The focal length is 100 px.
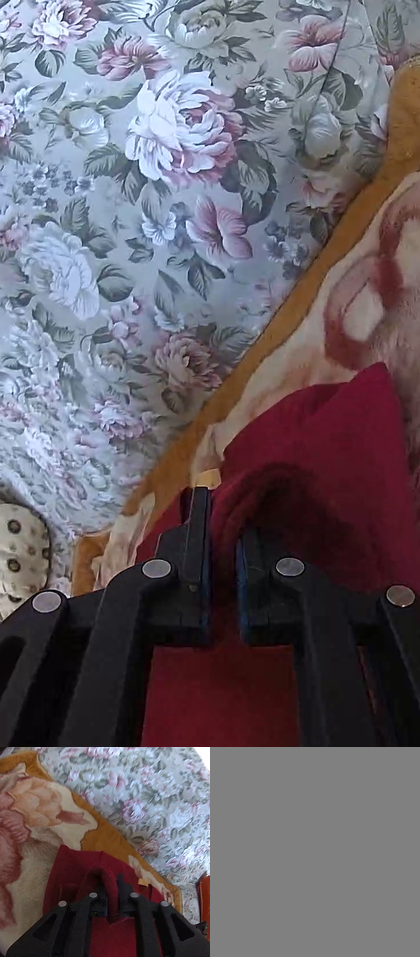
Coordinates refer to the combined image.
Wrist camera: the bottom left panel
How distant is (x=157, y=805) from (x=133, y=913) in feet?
1.091

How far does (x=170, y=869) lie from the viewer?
1.306ft

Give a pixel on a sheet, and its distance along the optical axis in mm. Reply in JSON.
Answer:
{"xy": [146, 795], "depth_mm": 261}

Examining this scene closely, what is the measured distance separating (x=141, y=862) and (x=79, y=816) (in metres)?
0.259

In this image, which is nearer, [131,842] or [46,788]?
[46,788]

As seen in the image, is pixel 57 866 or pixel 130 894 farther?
pixel 57 866

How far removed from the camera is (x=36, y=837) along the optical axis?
13.1 cm

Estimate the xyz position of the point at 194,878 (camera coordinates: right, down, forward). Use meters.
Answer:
(0.587, 0.178, 0.435)

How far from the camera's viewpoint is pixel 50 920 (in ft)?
0.167

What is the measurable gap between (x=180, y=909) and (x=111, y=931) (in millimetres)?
479

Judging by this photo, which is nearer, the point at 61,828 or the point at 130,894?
the point at 130,894

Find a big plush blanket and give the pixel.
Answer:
(25, 837)

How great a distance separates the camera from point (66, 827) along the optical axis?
0.608ft

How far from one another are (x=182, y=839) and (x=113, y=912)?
0.435m

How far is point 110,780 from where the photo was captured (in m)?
0.239

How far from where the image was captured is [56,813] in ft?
0.593

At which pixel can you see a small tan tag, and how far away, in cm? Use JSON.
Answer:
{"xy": [143, 882], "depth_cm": 26.5}

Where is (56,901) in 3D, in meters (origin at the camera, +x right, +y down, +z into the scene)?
(-0.064, 0.063, 0.106)

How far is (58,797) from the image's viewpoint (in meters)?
0.201

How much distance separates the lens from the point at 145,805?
274 millimetres
